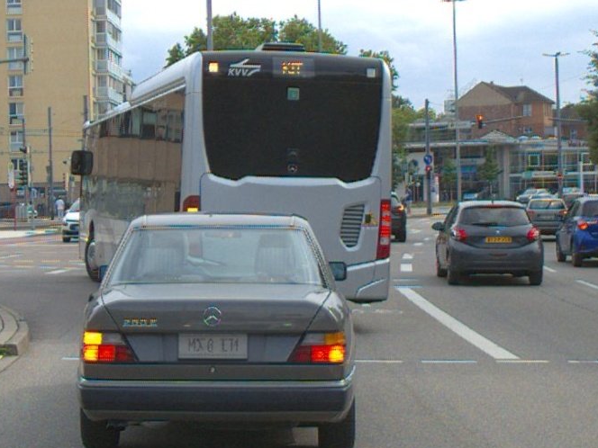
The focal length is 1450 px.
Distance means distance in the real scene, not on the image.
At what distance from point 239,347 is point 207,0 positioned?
3269 cm

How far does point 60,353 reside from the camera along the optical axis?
14920mm

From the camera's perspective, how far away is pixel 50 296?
23174mm

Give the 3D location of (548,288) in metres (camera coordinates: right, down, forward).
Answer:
(4.20, 1.04, 25.19)

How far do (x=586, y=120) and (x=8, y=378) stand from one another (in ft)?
134

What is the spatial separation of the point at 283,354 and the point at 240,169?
8893 millimetres

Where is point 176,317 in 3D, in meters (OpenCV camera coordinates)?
(-0.66, 0.48, 7.81)

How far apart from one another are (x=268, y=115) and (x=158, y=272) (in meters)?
8.67

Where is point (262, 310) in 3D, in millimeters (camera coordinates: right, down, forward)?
(-199, 446, 7842)

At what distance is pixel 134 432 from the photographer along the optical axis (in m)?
7.88

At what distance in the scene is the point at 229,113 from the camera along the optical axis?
1652 cm

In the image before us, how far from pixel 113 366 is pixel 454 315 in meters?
12.4

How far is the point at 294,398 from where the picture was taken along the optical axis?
780 centimetres

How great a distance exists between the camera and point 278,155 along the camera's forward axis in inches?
660

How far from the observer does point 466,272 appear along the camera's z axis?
26.2 metres

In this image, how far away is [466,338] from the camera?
1661 cm

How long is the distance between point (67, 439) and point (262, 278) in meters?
2.17

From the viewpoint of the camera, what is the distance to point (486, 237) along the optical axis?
1008 inches
